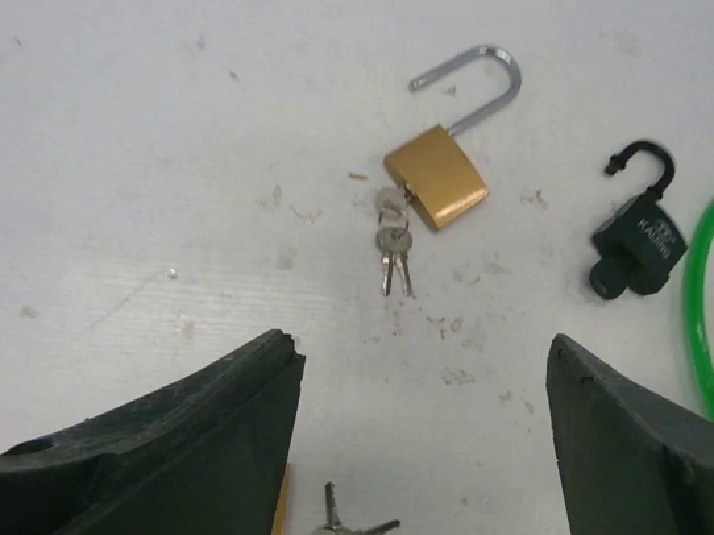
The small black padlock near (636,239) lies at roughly 379 mm from the camera.
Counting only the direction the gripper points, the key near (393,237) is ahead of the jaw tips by 164 mm.
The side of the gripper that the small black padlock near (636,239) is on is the right.
